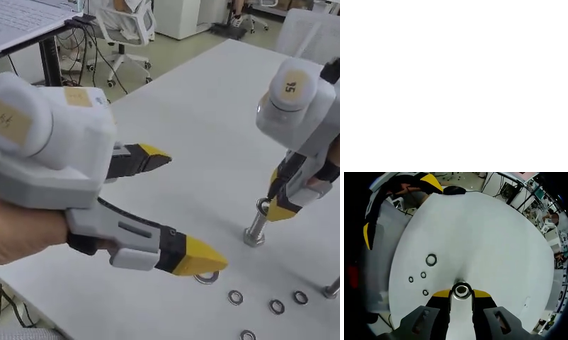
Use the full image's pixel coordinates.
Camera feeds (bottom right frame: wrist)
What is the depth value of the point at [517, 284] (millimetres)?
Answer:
I'd say 196 millimetres.
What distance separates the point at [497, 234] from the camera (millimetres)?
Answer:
221 millimetres or so.
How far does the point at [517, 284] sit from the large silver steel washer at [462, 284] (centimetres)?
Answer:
They're about 23 centimetres apart.
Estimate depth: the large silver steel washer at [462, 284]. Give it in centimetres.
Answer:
I'd say 13 centimetres.
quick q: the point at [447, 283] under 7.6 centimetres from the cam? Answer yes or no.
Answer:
no
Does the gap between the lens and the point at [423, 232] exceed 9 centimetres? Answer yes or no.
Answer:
yes
